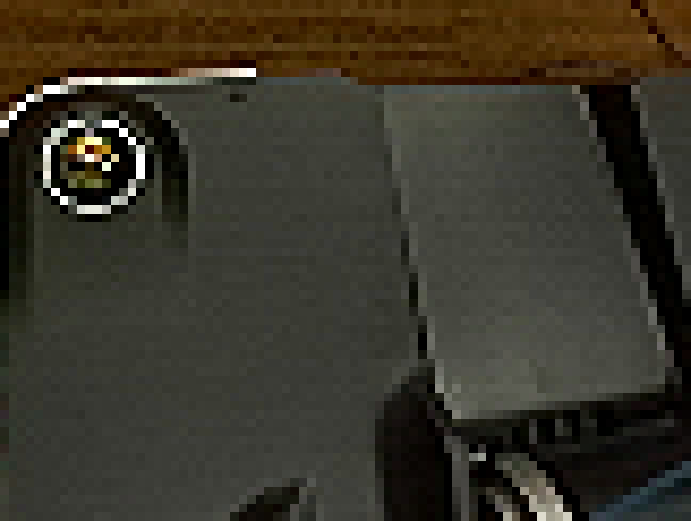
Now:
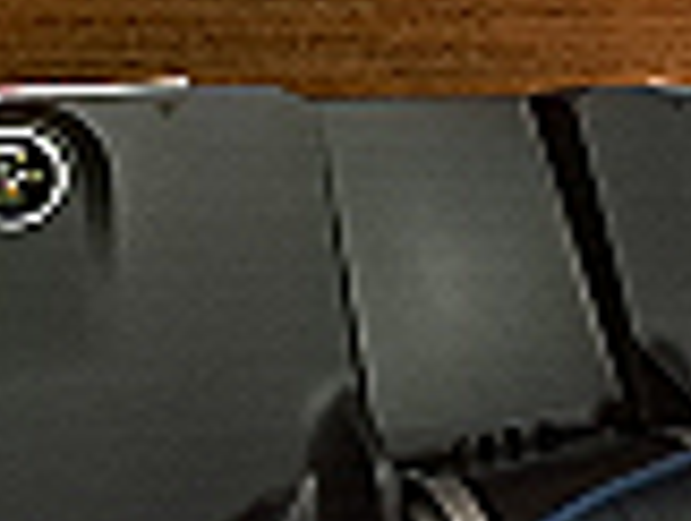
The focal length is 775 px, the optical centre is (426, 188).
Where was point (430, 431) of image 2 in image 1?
[494, 414]
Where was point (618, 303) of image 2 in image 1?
[677, 289]
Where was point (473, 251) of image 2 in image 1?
[532, 237]
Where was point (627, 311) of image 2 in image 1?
[686, 297]
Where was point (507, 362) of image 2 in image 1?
[567, 346]
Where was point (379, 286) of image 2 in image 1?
[441, 270]
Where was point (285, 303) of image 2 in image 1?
[353, 286]
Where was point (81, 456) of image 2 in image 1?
[162, 433]
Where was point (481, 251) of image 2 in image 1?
[540, 237]
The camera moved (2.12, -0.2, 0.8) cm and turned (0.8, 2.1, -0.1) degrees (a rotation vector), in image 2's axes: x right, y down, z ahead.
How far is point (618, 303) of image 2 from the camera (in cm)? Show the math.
Same point in image 1: (677, 289)
Lens distortion: small
Corrected for the turn = (677, 289) rotated by (-0.8, -2.1, 0.1) degrees = (646, 299)
Parallax in x = 646 − 618 = 28 px
Pixels from centre = 646 − 426 = 220 px
Depth = (focal length × move right − pixels from centre × move ahead) ÷ parallax = (775 × 2.12 − 220 × 0.8) ÷ 28 = (1643 − 176) ÷ 28 = 1467 ÷ 28 = 52.4 cm
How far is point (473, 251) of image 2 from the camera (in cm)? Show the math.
Same point in image 1: (532, 237)
Lens distortion: small
Corrected for the turn = (532, 237) rotated by (-0.8, -2.1, 0.1) degrees = (503, 248)
Parallax in x = 503 − 473 = 30 px
Pixels from centre = 503 − 426 = 77 px
Depth = (focal length × move right − pixels from centre × move ahead) ÷ parallax = (775 × 2.12 − 77 × 0.8) ÷ 30 = (1643 − 61.6) ÷ 30 = 1581.4 ÷ 30 = 52.7 cm
